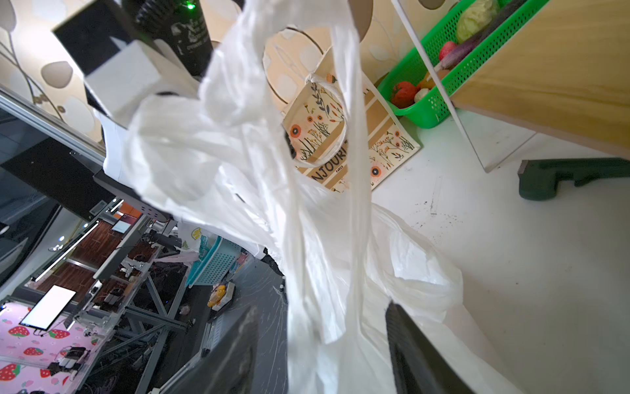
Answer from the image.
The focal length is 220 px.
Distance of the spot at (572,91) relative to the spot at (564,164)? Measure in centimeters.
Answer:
Around 15 centimetres, point to point.
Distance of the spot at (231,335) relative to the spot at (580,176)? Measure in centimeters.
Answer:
Around 42 centimetres, point to point.
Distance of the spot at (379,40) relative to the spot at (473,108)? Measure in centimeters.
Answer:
Around 49 centimetres, point to point.
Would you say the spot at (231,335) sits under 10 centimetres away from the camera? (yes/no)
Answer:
yes
